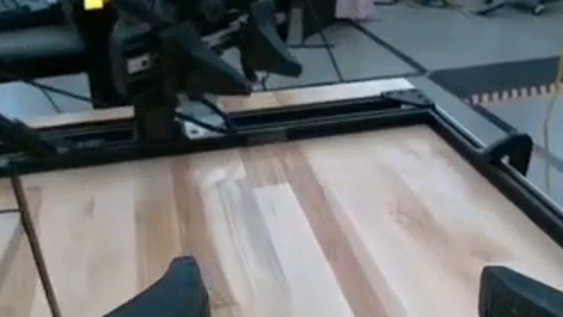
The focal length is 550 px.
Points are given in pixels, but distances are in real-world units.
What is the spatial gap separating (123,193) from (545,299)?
59.3 centimetres

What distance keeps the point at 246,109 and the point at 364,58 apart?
9.806 ft

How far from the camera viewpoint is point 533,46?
150.68 inches

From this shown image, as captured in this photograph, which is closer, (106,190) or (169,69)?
(169,69)

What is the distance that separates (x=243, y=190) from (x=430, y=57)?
10.740ft

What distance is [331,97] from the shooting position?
841mm

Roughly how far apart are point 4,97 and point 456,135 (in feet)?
2.29

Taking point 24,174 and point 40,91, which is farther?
point 40,91

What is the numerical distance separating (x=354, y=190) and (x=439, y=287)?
17.8 centimetres

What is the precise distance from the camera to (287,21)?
549 millimetres

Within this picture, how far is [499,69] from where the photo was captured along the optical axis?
344.2cm

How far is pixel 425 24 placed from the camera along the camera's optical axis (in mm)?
4337

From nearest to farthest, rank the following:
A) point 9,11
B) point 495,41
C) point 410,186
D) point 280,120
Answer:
point 410,186 < point 280,120 < point 9,11 < point 495,41

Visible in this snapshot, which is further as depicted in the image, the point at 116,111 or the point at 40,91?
the point at 40,91

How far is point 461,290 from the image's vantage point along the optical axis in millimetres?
478

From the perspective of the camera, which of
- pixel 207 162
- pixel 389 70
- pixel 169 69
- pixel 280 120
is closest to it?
pixel 169 69

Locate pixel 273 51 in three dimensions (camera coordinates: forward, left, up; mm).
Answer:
(484, 6, 91)

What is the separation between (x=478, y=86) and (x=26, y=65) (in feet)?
9.17

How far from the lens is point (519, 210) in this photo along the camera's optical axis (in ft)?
1.92

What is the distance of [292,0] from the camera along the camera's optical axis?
53.6 cm

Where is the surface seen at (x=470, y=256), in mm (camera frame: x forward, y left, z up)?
(519, -181, -94)

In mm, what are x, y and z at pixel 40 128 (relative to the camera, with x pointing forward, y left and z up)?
(766, 328, 39)

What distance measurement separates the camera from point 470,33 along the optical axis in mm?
4097
